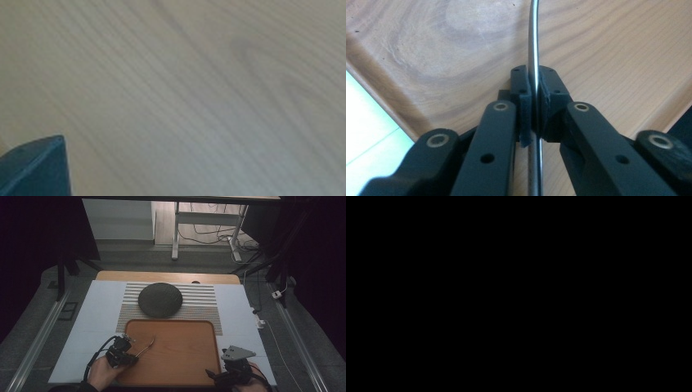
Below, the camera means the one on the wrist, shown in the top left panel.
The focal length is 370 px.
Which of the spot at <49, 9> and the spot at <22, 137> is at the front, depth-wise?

The spot at <22, 137>.

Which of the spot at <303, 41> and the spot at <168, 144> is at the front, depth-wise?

The spot at <168, 144>.

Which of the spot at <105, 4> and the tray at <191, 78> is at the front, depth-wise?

The tray at <191, 78>.

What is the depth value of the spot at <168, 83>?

8.2 in.

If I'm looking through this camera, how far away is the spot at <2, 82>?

8.5 in.

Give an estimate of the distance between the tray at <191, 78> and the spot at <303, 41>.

2.9 in.

